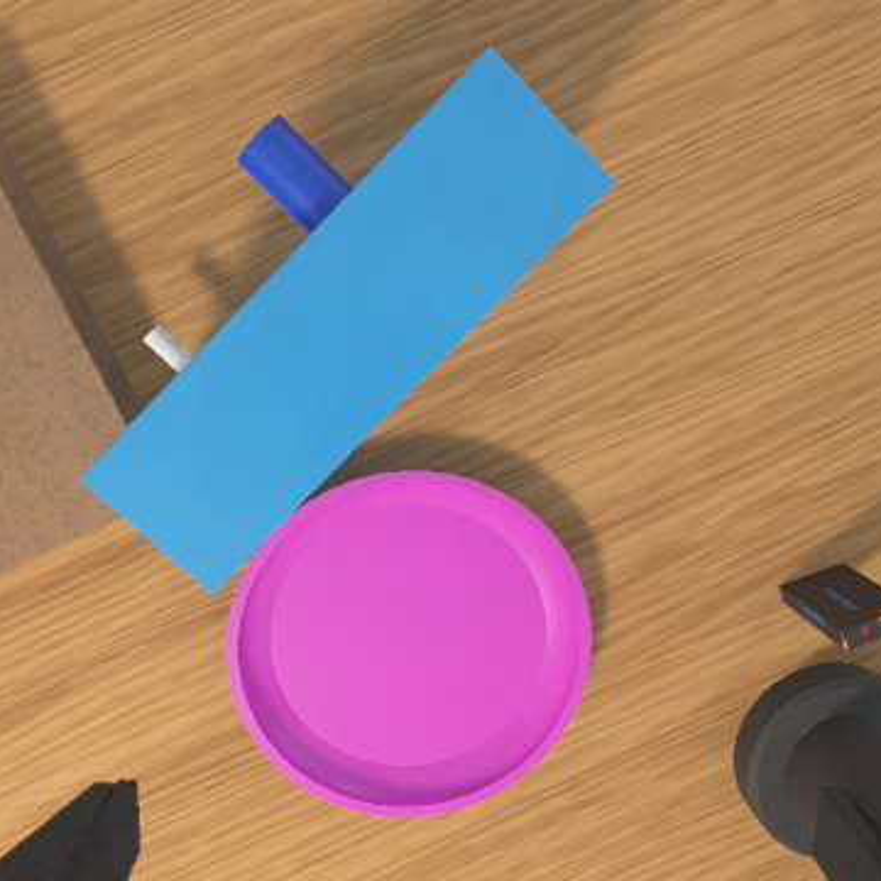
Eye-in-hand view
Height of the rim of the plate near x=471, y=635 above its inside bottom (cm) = 1.3
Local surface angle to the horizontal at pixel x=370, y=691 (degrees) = 0
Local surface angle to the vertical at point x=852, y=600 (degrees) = 0
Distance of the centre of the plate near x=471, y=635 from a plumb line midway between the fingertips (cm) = 9.3
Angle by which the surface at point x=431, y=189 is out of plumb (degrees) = 90
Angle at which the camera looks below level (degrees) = 78
